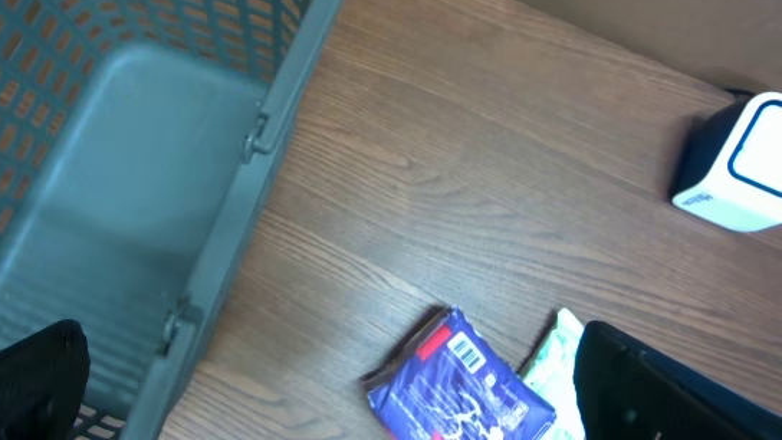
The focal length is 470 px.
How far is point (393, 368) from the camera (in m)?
0.45
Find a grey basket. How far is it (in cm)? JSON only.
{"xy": [89, 52], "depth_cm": 50.0}
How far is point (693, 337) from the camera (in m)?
0.49
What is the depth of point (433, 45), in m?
0.57
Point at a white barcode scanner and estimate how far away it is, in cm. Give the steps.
Pixel: (726, 189)
Endpoints: (726, 108), (726, 227)
Span in pixels = 227 − 108 = 119 px
True span ≈ 12.9 cm
Distance = focal length × true span ÷ span in pixels = 470 × 12.9 ÷ 119 = 50.9 cm
